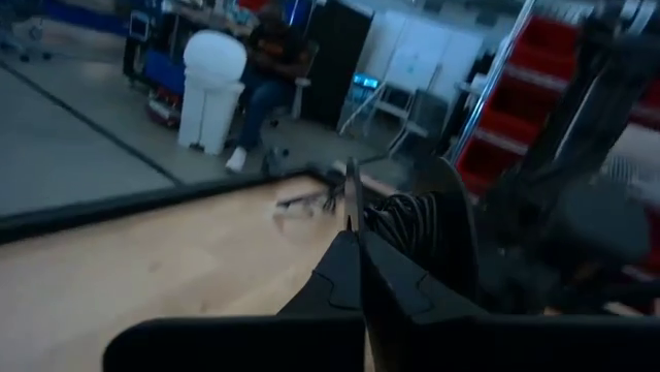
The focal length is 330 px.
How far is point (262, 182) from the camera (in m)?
0.579
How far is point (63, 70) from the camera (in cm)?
343.6
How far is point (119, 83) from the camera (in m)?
3.684
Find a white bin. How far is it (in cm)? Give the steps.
Location: (211, 94)
Endpoints: (184, 105), (231, 120)
Apparent size = √((231 − 184)² + (120 − 105)²) = 49 px
Real size ≈ 38.0 cm
Depth = focal length × real size / apparent size = 330 × 38.0 / 49 = 255.9 cm
